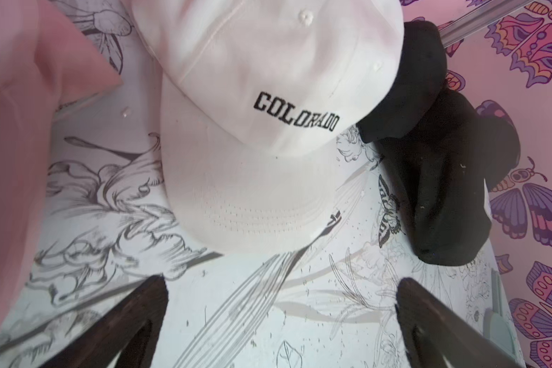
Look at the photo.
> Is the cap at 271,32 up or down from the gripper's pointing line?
up
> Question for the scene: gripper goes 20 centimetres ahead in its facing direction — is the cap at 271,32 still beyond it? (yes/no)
no
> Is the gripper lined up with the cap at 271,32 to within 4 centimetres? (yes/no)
no
